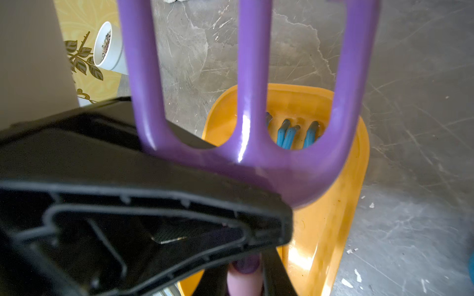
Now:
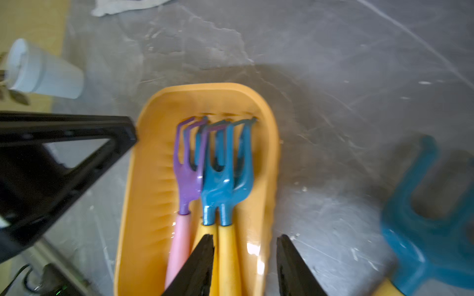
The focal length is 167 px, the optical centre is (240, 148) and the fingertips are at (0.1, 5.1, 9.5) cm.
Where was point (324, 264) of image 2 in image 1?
[383, 285]
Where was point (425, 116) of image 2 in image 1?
out of view
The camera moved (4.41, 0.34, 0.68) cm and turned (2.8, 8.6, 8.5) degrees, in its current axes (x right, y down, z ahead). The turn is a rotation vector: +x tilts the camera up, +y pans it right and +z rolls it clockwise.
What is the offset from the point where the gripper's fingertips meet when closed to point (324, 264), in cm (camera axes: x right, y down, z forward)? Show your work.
Match in image 1: (383, 285)
Lens distortion: small
With the camera's turn undone = (383, 285) rotated by (-2.8, -8.6, -8.5) degrees = (365, 263)
Shift in x = 365 - 324 = 41 px
Pixels from centre = 365 - 240 = 125 px
Depth = (focal length * move right - pixels from centre * move ahead) / shift = (167 * 4.41 - 125 * 0.68) / 41 = (736.47 - 85) / 41 = 651.47 / 41 = 15.9 cm
Right of the camera: about 7.9 cm
Down from the camera: about 10.3 cm
Offset = (right, down, depth) - fingertips = (7.9, 10.3, 15.9) - (0.1, 5.1, 9.5) = (7.8, 5.2, 6.4) cm
Is that point where the fingertips would close? no
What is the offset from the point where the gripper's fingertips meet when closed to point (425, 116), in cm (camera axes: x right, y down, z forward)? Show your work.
Match in image 1: out of view, so can't triangulate
Depth by eye: about 14.0 cm
Right of the camera = (x - centre x) * depth / focal length = (425 - 240) * 14.0 / 167 = 15.5 cm
Down from the camera = (y - centre y) * depth / focal length = (116 - 148) * 14.0 / 167 = -2.7 cm
Offset = (right, down, depth) - fingertips = (15.5, -2.7, 14.0) - (0.1, 5.1, 9.5) = (15.4, -7.8, 4.5) cm
Is that point where the fingertips would close? no
